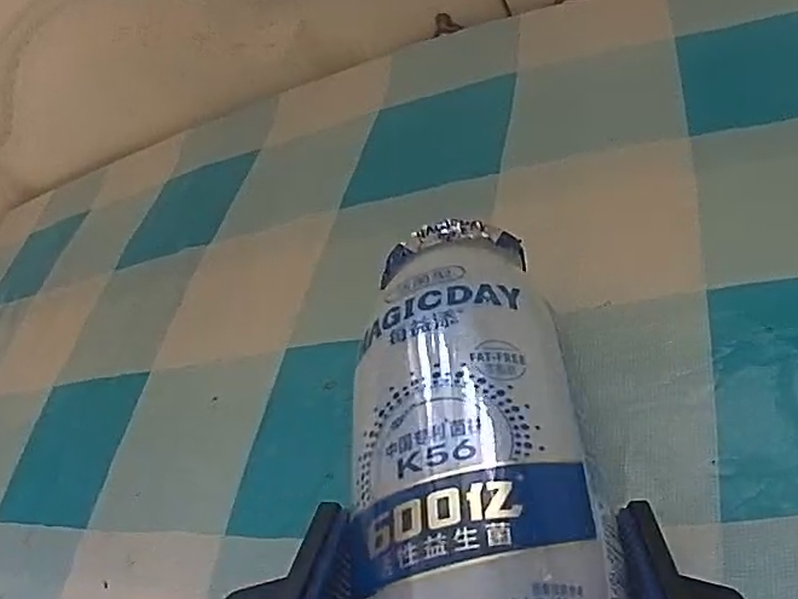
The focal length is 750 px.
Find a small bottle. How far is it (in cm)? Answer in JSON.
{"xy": [472, 467], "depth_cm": 10.4}
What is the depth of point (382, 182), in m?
0.24
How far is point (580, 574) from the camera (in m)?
0.10
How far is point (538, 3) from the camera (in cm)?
28.0
